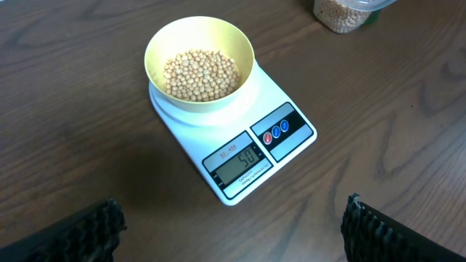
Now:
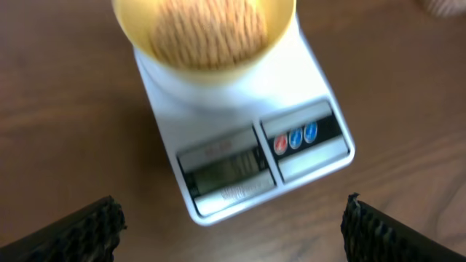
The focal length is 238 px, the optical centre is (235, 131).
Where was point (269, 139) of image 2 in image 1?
[258, 136]
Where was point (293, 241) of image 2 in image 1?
[295, 201]
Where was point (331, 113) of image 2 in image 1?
[294, 110]
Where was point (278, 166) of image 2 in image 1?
[270, 152]
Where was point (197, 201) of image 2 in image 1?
[224, 189]
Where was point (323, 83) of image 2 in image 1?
[281, 92]
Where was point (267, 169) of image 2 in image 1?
[263, 156]
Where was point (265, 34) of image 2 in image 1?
[237, 70]
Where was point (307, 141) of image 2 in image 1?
[284, 132]
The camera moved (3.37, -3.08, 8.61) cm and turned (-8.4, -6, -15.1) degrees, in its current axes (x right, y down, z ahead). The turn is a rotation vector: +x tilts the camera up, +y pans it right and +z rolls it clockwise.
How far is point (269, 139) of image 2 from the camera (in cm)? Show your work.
Same point in image 1: (258, 136)
Lens distortion: small
With the camera's turn undone = (258, 136) rotated by (8.4, 6, 15.1) degrees = (286, 110)
Disparity in y = 110 − 139 = -29 px
Pixels from centre = 110 − 131 = -21 px
Depth = (focal length × move down − pixels from centre × move ahead) ÷ disparity = (238 × (-3.08) − (-21) × 8.61) ÷ (-29) = (-733.04 − (-180.81)) ÷ (-29) = -552.23 ÷ (-29) = 19.0 cm
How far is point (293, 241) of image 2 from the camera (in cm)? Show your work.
Same point in image 1: (295, 201)
Lens distortion: small
With the camera's turn undone = (295, 201) rotated by (8.4, 6, 15.1) degrees = (303, 182)
Disparity in y = 182 − 241 = -59 px
Pixels from centre = 182 − 131 = 51 px
Depth = (focal length × move down − pixels from centre × move ahead) ÷ disparity = (238 × (-3.08) − 51 × 8.61) ÷ (-59) = (-733.04 − 439.11) ÷ (-59) = -1172.15 ÷ (-59) = 19.9 cm
